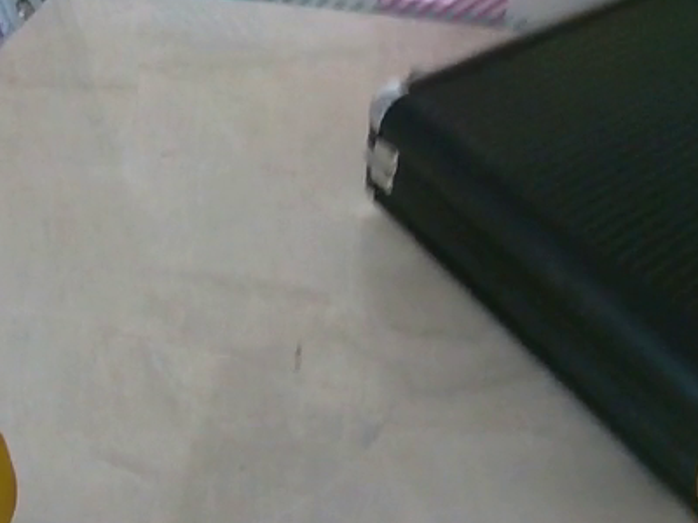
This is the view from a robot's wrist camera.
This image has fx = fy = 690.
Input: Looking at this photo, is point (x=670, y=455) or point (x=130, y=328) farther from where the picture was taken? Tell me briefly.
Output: I think point (x=130, y=328).
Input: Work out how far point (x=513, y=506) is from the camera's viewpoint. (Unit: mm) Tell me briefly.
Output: Approximately 236 mm.
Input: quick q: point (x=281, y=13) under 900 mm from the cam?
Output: Yes
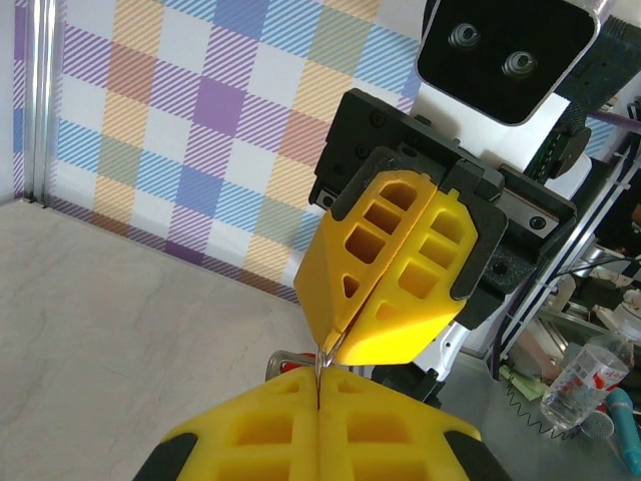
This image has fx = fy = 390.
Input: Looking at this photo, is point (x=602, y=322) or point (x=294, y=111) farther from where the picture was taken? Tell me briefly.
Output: I think point (x=602, y=322).
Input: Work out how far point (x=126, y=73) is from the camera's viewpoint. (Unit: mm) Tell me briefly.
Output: Approximately 730 mm.
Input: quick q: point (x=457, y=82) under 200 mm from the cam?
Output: Yes
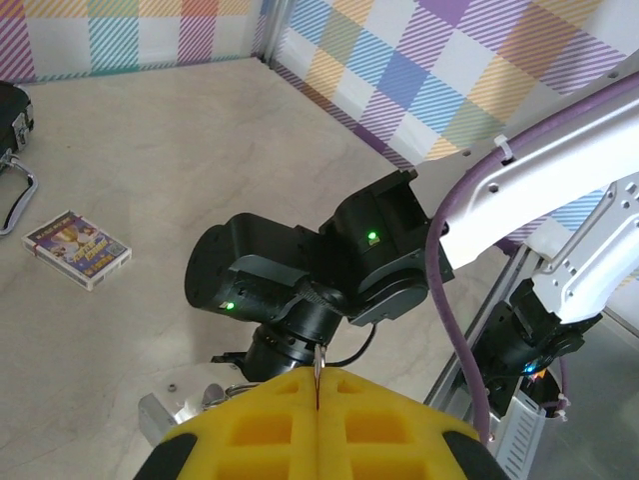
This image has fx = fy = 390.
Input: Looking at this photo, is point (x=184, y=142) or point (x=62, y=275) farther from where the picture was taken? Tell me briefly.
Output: I think point (x=184, y=142).
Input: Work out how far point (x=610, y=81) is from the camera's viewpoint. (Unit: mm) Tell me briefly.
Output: Approximately 233 mm.
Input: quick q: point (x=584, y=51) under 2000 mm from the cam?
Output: Yes
